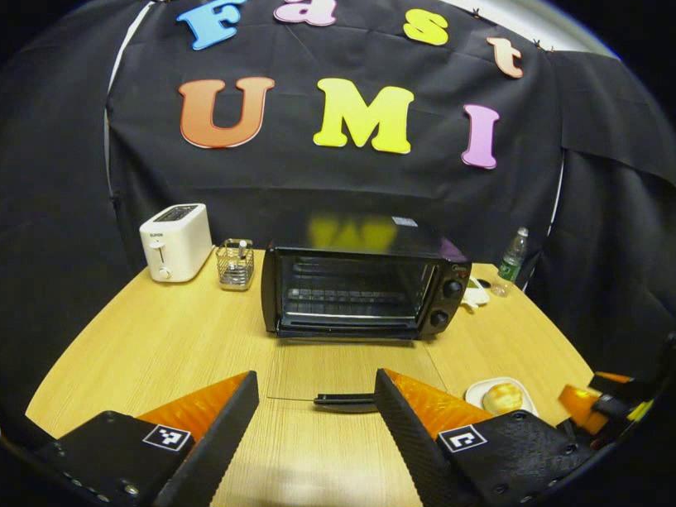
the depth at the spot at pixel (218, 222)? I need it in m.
0.750 meters
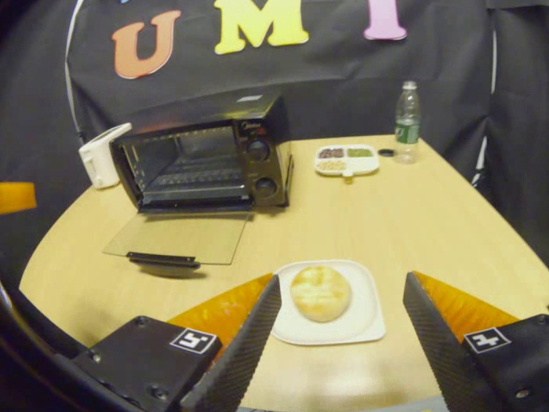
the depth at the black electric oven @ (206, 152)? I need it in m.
0.650 meters
